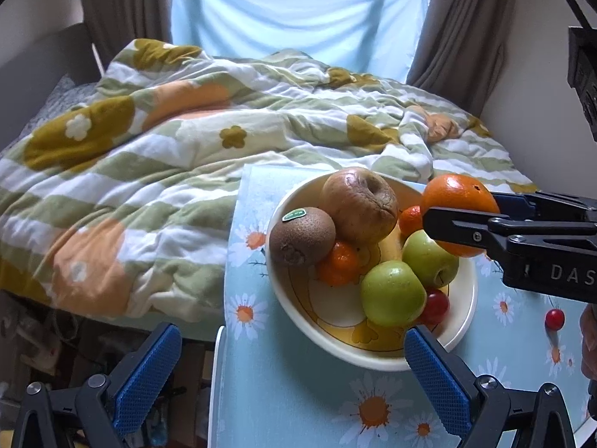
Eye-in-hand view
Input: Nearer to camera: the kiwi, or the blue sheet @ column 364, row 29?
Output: When the kiwi and the blue sheet @ column 364, row 29 are compared by distance to the camera, the closer is the kiwi.
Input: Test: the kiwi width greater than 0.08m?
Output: no
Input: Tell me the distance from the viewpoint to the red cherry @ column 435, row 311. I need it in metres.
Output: Seen from the camera, the red cherry @ column 435, row 311 lies at a depth of 0.192m.
